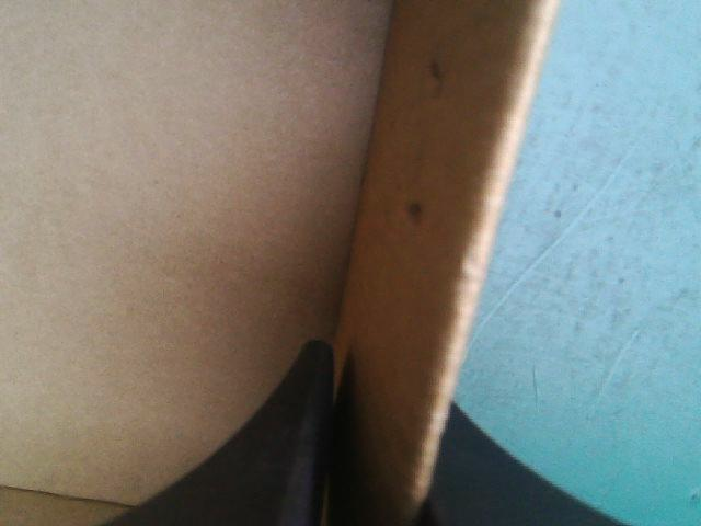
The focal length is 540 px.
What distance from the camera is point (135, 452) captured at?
0.171 m

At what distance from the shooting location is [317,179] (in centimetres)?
16.0

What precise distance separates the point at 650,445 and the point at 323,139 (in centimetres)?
15.0

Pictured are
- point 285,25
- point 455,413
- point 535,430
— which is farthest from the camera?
point 535,430

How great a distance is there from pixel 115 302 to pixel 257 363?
0.046 metres

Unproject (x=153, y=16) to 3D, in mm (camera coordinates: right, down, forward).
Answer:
(-53, -60, 149)

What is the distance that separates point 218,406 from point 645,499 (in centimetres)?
15.0

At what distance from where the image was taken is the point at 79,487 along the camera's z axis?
0.172 metres

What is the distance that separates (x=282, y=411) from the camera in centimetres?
8.8

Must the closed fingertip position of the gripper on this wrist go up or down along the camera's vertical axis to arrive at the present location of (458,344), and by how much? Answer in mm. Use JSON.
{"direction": "up", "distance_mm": 21}

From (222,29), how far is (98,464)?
13.7cm

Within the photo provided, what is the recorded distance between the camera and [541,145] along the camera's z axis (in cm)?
16.3

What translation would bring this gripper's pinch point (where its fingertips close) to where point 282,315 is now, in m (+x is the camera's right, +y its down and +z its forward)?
(-0.022, -0.008, 0.044)

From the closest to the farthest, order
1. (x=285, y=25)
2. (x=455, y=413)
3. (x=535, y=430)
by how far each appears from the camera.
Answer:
(x=455, y=413), (x=285, y=25), (x=535, y=430)

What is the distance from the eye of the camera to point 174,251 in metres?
0.161

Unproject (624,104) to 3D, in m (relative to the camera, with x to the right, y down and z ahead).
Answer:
(0.082, -0.039, 0.163)

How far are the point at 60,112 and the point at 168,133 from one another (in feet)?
0.095

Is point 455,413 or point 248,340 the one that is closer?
point 455,413

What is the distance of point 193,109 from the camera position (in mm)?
154

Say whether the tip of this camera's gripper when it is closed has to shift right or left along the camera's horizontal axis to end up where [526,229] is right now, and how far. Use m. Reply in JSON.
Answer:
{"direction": "right", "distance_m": 0.053}

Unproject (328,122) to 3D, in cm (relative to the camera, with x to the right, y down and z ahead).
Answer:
(-0.6, -3.3, 15.7)

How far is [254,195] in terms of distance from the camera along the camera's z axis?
159 millimetres

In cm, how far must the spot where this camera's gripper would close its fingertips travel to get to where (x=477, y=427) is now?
4.2

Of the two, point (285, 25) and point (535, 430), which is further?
point (535, 430)

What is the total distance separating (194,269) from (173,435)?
0.178 ft

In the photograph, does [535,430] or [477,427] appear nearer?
[477,427]

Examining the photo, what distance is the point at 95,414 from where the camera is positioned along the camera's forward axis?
0.553 feet
